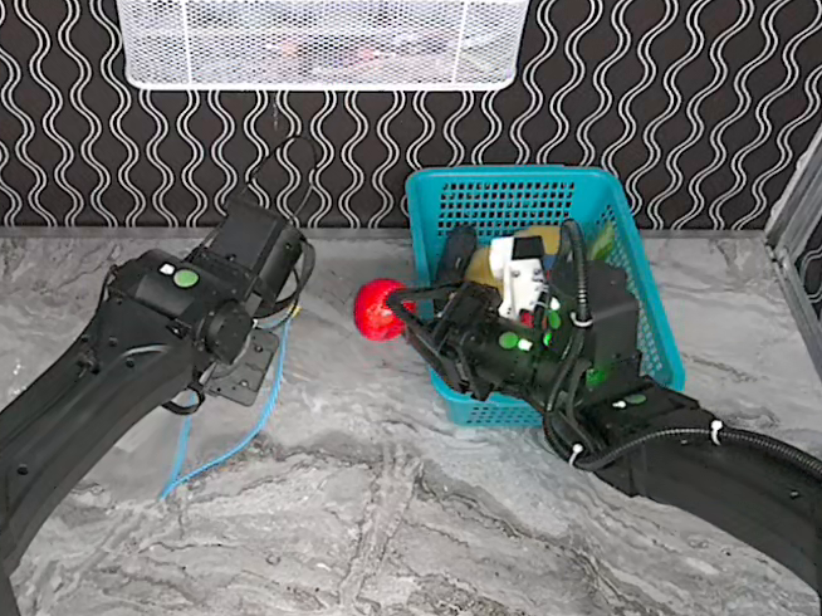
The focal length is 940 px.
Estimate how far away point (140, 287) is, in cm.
60.1
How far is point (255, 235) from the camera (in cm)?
66.7
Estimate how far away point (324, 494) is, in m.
0.994
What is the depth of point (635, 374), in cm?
71.9
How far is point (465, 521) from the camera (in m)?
0.978
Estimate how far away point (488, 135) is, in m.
1.157
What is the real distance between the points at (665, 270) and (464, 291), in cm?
51.6
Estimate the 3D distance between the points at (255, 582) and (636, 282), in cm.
53.6
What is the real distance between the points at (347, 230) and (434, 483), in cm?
40.7
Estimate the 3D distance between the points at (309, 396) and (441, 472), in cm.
17.2
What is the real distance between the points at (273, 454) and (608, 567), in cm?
36.4
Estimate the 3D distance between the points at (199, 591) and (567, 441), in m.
0.409
